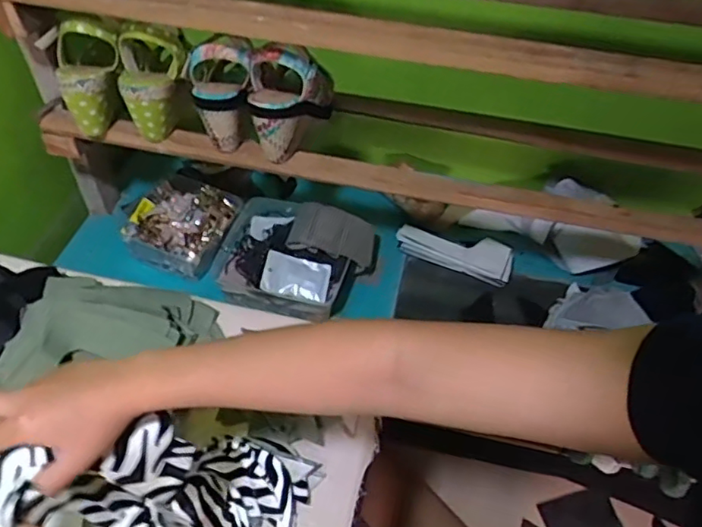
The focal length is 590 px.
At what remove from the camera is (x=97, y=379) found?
427 millimetres

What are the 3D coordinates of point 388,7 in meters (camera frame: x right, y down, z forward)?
(0.057, -0.393, 0.898)

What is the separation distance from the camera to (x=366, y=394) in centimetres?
39.9

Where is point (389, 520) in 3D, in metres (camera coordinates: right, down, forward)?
(0.084, 0.556, 1.267)

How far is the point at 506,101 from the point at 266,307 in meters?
0.48

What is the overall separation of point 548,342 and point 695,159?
26.75 inches

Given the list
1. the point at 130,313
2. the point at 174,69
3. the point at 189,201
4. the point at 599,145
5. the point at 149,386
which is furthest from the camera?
the point at 189,201

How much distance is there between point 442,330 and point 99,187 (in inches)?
32.88

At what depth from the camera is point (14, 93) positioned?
2.855 ft

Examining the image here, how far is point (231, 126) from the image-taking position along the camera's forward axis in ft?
2.44

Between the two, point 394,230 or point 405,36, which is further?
point 394,230

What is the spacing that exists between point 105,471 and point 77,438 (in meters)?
0.04

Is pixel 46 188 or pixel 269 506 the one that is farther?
pixel 46 188

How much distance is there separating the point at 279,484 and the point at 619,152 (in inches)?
26.51

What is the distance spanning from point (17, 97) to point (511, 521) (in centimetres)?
128.3

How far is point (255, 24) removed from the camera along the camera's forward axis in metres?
0.64

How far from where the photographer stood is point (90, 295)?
64.7cm

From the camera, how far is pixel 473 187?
2.472ft

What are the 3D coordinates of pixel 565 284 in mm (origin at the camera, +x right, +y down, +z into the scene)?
(361, 35, 985)

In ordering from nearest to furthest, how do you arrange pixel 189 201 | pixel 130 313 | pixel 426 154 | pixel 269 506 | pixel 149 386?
pixel 149 386, pixel 269 506, pixel 130 313, pixel 189 201, pixel 426 154

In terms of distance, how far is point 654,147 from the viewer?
86.4 cm

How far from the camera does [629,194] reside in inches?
44.00

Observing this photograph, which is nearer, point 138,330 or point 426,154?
point 138,330
